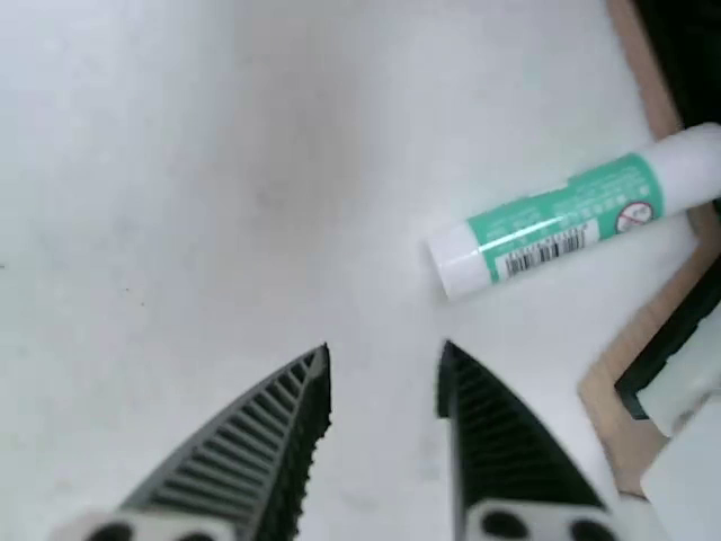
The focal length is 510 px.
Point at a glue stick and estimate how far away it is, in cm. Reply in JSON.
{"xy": [669, 177], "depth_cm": 13.5}
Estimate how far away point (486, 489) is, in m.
0.083
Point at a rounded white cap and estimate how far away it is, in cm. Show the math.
Location: (456, 254)
Endpoints: (447, 230), (471, 291)
Span in the image = sqrt((471 - 447)^2 + (291 - 230)^2) = 66 px
Physical span ≈ 1.9 cm
Distance = focal length * physical span / span in the image = 510 * 1.9 / 66 = 14.7 cm
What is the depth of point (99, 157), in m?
0.134
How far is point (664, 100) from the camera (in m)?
0.139
